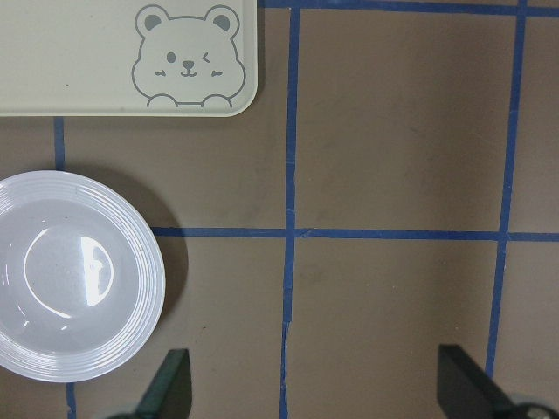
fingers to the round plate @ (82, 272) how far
Close to 36.1 cm.
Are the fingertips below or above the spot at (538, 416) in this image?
The fingertips appear above the spot at (538, 416) in the image.
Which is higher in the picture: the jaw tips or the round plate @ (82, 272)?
The round plate @ (82, 272) is higher in the picture.
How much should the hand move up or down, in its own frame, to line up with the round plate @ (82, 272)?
It's 4.2 cm down in the gripper's frame.
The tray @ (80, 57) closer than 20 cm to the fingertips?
No.
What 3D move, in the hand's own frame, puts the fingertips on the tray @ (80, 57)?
Move the gripper 21.7 cm left, 18.4 cm up and 27.3 cm forward.
